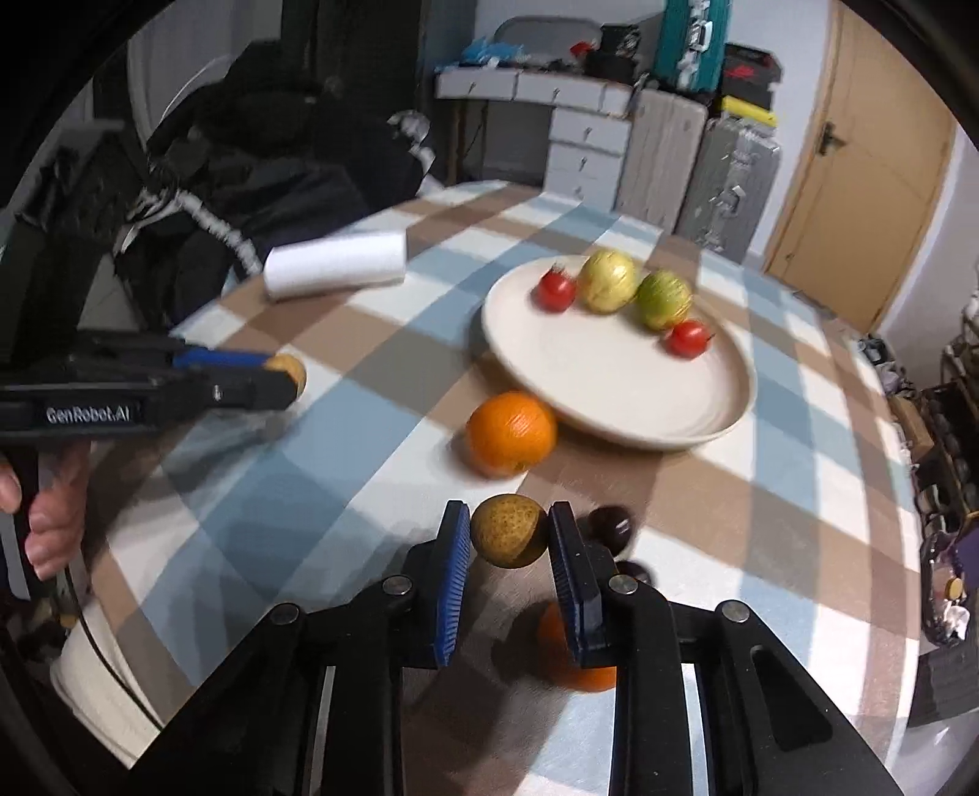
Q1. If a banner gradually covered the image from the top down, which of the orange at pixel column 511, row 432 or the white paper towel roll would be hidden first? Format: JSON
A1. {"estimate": "the white paper towel roll"}

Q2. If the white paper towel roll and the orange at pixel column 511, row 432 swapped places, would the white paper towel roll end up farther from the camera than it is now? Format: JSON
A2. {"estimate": "no"}

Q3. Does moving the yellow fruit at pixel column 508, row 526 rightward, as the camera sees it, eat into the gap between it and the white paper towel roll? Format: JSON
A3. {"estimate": "no"}

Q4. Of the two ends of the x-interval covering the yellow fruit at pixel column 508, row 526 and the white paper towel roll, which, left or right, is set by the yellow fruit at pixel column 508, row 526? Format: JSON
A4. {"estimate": "right"}

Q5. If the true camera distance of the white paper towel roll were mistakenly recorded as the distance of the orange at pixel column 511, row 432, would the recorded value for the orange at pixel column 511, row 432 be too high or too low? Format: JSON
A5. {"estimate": "too high"}

